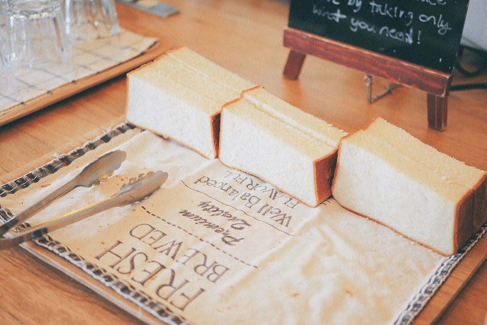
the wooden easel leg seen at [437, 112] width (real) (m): 0.018
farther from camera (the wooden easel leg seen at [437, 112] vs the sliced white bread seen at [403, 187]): wooden easel leg
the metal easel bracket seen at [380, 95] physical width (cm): 3.5
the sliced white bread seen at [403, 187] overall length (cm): 12.7
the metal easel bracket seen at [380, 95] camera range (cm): 78.6
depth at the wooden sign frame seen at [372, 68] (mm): 742
